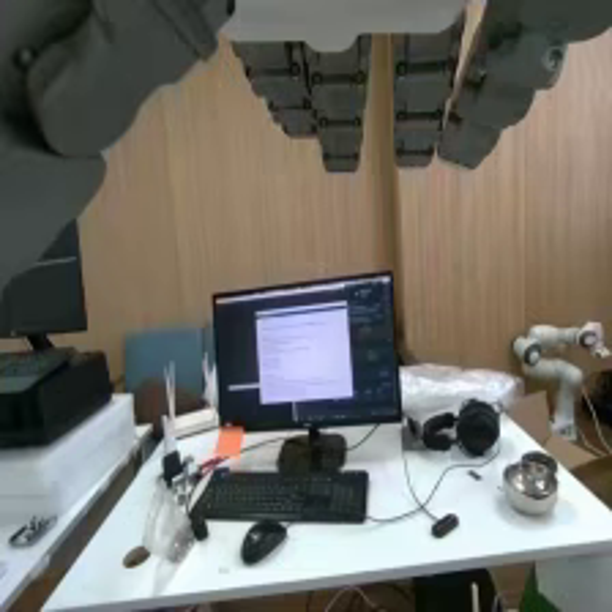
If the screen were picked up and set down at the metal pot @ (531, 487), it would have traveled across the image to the right.
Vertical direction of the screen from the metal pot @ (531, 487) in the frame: up
